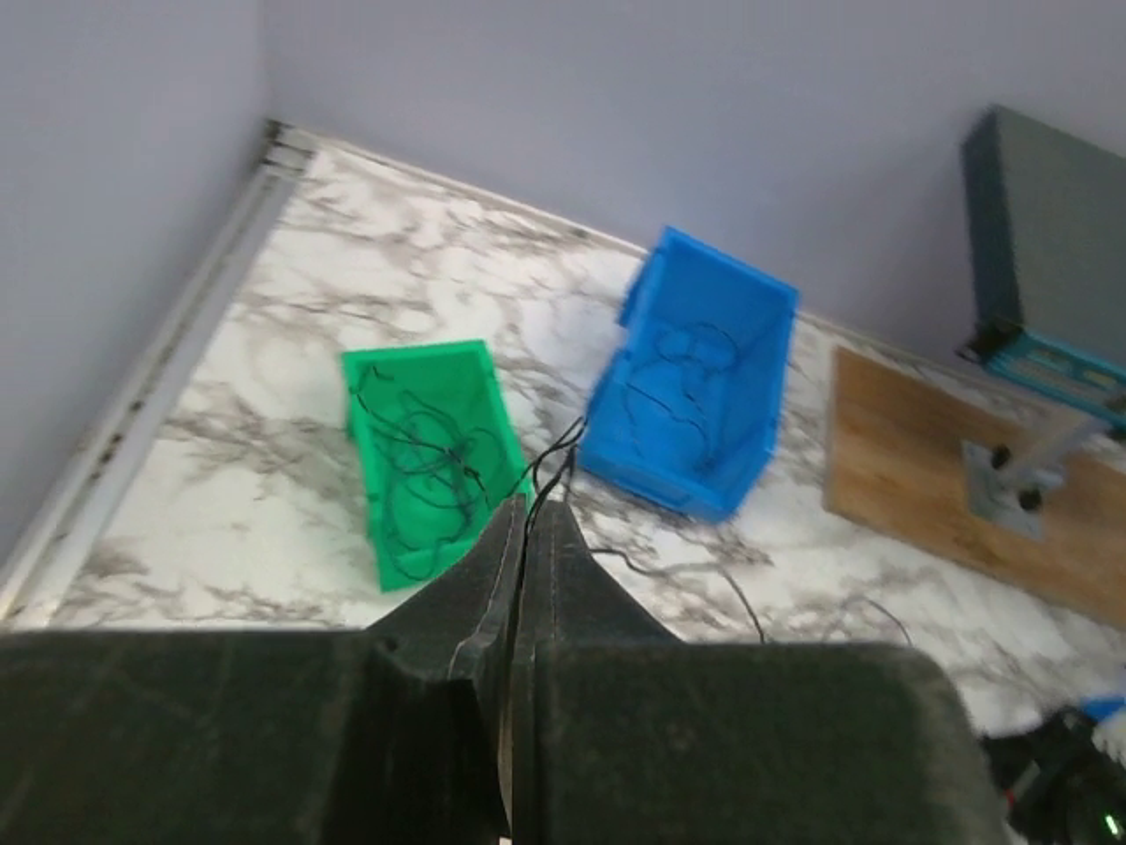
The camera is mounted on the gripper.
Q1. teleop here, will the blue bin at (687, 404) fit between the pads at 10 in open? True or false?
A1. true

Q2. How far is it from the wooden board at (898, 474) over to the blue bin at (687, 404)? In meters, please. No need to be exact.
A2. 0.25 m

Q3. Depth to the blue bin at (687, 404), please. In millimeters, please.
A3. 713 mm

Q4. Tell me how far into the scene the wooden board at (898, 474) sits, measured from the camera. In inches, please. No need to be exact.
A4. 30 in

